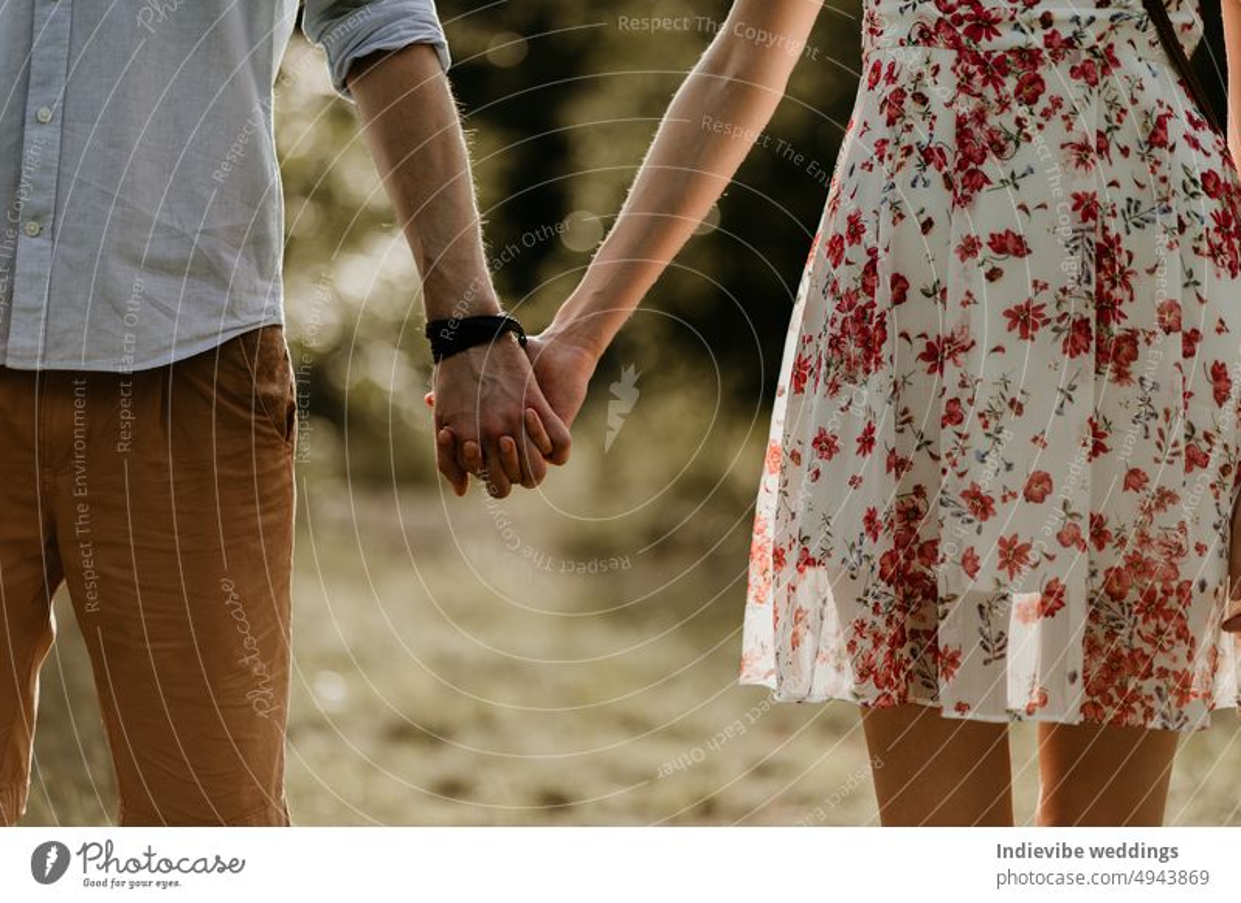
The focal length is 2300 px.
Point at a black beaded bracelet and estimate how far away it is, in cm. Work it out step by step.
Location: (469, 332)
Opposite edges: (428, 339), (520, 325)
Size in pixels = sqrt((520 - 428)^2 + (339 - 325)^2) = 93 px
Real size: about 6.8 cm
Distance from the camera = focal length * real size / size in pixels = 2300 * 6.8 / 93 = 168.2 cm
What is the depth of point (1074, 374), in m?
1.493
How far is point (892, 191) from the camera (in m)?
1.512
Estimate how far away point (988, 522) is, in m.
1.494
